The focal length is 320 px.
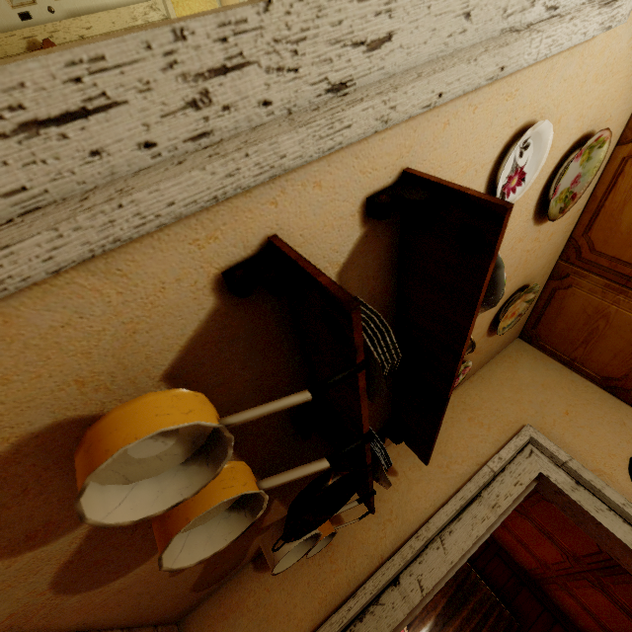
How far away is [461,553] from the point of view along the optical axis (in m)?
1.70

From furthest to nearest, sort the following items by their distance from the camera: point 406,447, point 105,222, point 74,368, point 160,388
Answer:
point 406,447 > point 160,388 > point 74,368 > point 105,222

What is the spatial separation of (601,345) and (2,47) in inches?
218

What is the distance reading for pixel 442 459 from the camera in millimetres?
2029

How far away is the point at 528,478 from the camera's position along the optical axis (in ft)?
6.20

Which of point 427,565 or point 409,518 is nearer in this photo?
point 427,565

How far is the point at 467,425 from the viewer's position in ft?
7.06

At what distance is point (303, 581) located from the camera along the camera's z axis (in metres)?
1.73

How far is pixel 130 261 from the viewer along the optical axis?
21.4 inches

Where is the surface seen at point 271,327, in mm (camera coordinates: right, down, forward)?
(-119, 30, 835)

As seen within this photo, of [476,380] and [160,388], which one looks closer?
[160,388]

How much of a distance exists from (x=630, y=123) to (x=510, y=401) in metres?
1.66

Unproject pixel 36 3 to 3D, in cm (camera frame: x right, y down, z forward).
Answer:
(-261, -292, 295)

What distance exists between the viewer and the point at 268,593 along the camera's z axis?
172 centimetres

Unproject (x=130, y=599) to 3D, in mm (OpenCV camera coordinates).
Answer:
(-725, 1112, 1237)

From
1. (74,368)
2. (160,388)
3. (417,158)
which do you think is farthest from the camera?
(417,158)

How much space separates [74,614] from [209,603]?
90 centimetres

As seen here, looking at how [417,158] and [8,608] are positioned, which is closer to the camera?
[417,158]

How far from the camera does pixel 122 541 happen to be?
3.25 feet

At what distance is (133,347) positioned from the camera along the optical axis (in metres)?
0.64

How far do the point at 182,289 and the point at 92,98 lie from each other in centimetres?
32

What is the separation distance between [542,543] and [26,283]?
5.47m

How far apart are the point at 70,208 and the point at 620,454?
2796 millimetres
